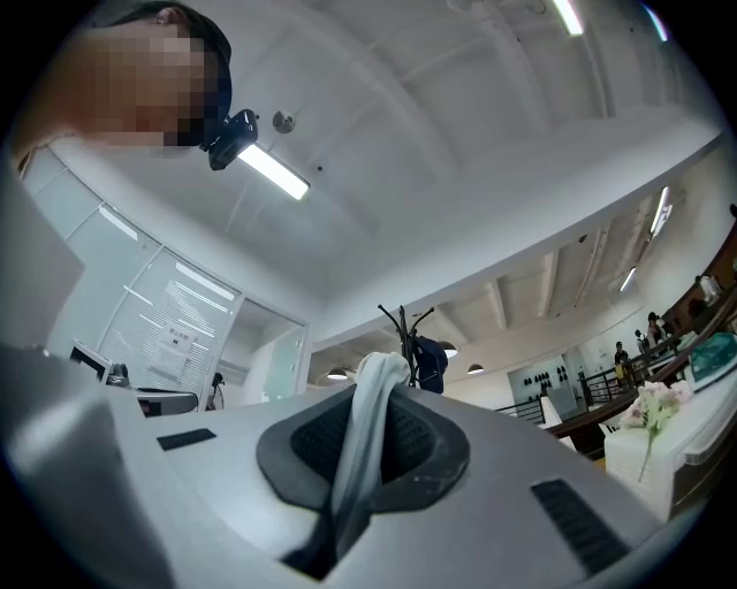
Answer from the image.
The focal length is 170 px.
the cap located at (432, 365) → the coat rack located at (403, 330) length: 20.8 centimetres
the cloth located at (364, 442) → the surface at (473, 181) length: 253.9 centimetres
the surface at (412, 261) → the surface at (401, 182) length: 121.1 centimetres
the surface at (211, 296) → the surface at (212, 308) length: 15.2 centimetres
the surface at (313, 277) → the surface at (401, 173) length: 205.9 centimetres
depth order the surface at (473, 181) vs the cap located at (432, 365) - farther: the surface at (473, 181)
